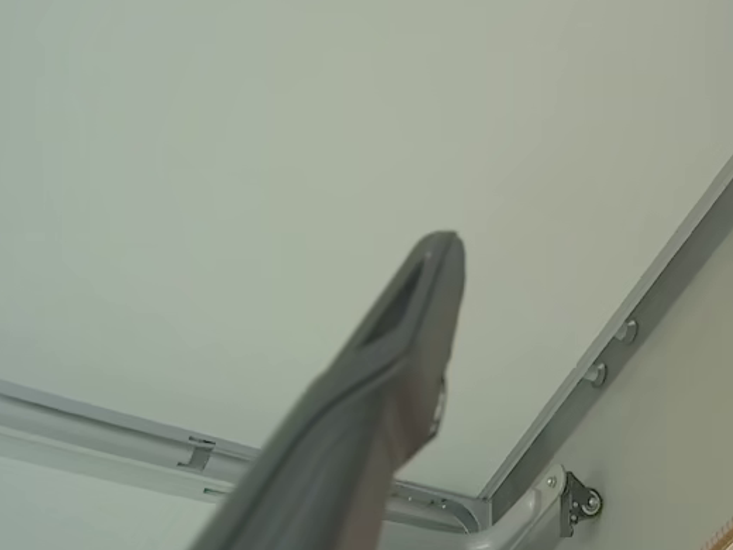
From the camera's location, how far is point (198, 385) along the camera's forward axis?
3.316 ft

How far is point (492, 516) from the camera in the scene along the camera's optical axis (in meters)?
1.105

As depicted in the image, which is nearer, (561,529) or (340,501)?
(340,501)

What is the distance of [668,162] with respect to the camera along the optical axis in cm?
74.3

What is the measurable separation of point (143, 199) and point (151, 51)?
17.4 cm

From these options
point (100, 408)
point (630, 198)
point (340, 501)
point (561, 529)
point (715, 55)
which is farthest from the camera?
point (100, 408)

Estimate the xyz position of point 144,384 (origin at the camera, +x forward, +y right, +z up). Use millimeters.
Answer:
(1016, -270, -136)

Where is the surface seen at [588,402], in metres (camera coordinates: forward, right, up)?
(1.021, 0.328, -0.198)

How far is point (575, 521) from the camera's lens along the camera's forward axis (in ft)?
2.922

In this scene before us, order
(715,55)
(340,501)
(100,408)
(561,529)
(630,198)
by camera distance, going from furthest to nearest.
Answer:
(100,408)
(561,529)
(630,198)
(715,55)
(340,501)

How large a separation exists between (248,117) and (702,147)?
504 mm

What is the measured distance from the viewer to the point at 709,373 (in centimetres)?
76.1

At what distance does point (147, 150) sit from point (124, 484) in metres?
0.397

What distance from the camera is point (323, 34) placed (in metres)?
0.713

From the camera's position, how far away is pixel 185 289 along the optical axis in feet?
3.017

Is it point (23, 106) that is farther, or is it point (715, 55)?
point (23, 106)

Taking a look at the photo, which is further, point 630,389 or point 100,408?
point 100,408

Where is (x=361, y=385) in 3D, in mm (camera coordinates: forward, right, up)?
(87, 0, -13)

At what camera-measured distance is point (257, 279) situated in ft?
2.961

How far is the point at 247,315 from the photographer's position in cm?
93.5

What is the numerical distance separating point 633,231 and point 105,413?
0.721 metres

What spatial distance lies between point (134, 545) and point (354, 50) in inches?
23.44

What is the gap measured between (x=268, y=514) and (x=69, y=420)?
102.2 centimetres
